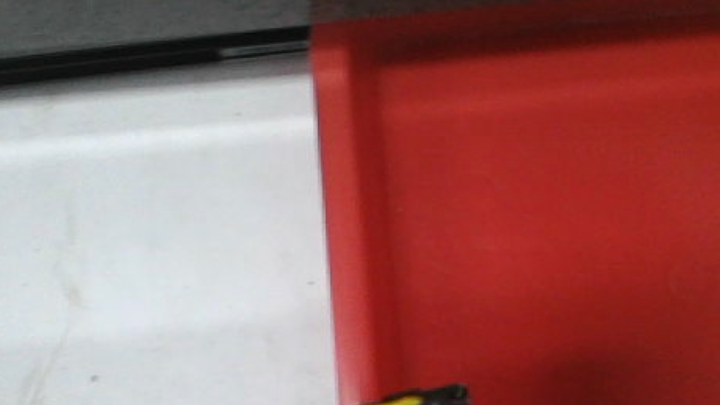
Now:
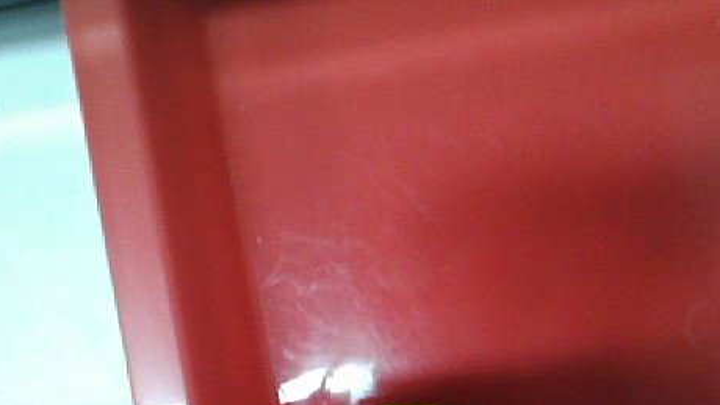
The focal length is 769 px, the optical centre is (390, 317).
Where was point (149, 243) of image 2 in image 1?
[353, 200]
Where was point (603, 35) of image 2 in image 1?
[634, 99]
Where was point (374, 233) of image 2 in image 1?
[480, 213]
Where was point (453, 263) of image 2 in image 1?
[530, 235]
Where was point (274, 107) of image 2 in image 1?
[421, 129]
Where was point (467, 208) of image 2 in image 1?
[541, 201]
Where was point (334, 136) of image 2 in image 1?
[457, 150]
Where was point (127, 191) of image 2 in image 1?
[342, 168]
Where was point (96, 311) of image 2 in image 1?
[293, 252]
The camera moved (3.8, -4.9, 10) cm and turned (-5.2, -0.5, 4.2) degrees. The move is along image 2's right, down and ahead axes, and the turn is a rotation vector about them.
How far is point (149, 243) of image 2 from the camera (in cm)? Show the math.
Same point in image 1: (353, 200)
Lens distortion: small
With the camera's turn undone = (353, 200) rotated by (5.2, 0.5, -4.2) degrees = (348, 130)
Shift in x = 348 − 149 = 199 px
Pixels from centre = 348 − 390 = -42 px
Depth = (focal length × move right − pixels from centre × move ahead) ÷ shift = (769 × 3.8 − (-42) × 10) ÷ 199 = (2922.2 − (-420)) ÷ 199 = 3342.2 ÷ 199 = 16.8 cm
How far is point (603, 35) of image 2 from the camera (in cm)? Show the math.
Same point in image 1: (634, 99)
Lens distortion: small
With the camera's turn undone = (634, 99) rotated by (5.2, 0.5, -4.2) degrees = (629, 2)
Shift in y = 2 − 35 = -33 px
Pixels from centre = 2 − 317 = -315 px
Depth = (focal length × move down − pixels from centre × move ahead) ÷ shift = (769 × (-4.9) − (-315) × 10) ÷ (-33) = (-3768.1 − (-3150)) ÷ (-33) = -618.1 ÷ (-33) = 18.7 cm
